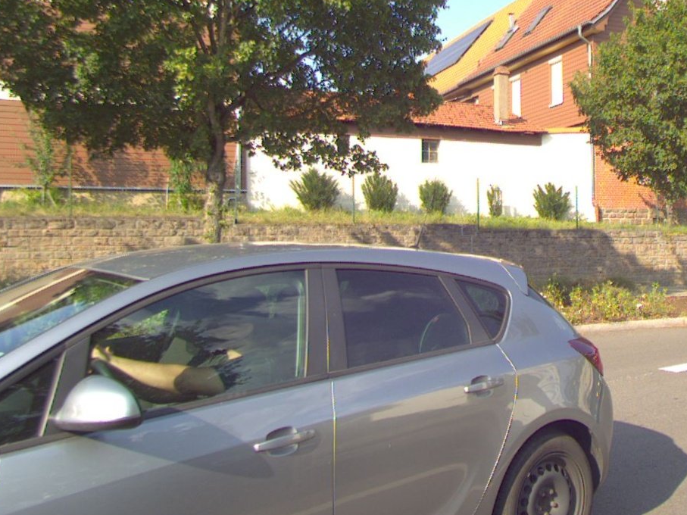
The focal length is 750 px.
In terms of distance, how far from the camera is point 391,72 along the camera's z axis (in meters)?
11.9

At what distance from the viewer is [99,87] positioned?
33.1 ft

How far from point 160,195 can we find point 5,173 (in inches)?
145

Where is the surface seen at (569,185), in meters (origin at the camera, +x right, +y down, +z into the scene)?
(7.77, -2.36, 24.89)

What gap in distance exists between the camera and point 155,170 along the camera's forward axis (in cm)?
2151

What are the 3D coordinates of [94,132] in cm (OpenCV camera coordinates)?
(-357, -177, 1159)

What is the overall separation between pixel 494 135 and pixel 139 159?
35.8 feet

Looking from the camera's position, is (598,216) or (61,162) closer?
(61,162)

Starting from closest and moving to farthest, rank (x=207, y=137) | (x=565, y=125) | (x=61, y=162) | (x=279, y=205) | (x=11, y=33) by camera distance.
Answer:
(x=11, y=33)
(x=207, y=137)
(x=61, y=162)
(x=279, y=205)
(x=565, y=125)

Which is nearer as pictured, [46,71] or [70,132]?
[46,71]

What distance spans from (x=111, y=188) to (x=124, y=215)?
3.71m

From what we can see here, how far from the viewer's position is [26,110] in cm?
1085

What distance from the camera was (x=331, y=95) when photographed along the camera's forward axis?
12.0m

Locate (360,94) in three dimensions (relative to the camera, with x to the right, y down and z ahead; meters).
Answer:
(0.30, -2.46, 11.79)

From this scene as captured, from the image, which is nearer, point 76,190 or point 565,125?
point 76,190

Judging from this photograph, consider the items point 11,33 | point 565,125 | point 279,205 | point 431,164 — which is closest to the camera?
point 11,33

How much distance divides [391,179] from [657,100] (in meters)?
9.94

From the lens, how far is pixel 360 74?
1105 cm

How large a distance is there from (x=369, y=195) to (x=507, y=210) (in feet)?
16.5

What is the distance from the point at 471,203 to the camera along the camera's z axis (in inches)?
948

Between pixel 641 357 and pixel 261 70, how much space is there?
6496 millimetres

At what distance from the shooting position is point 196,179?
21.7 metres

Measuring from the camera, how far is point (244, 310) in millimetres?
3053
